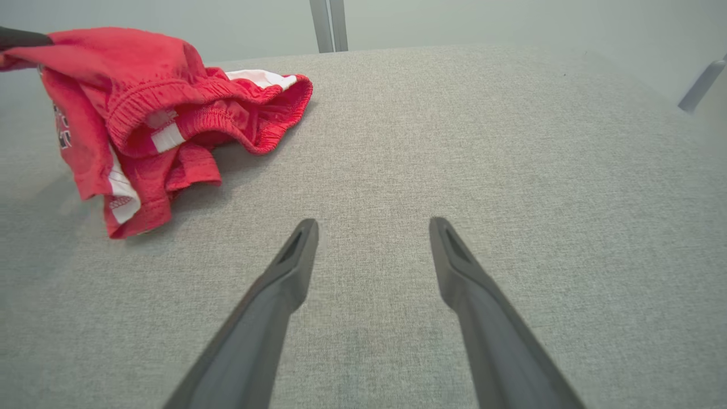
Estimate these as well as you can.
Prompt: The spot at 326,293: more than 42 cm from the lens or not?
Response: No.

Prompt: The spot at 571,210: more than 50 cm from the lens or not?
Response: No.

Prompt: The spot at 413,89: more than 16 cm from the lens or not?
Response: Yes.

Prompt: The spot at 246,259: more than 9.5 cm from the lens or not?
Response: Yes.

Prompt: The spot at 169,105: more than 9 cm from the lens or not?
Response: Yes.

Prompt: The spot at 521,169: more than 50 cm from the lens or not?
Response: No.

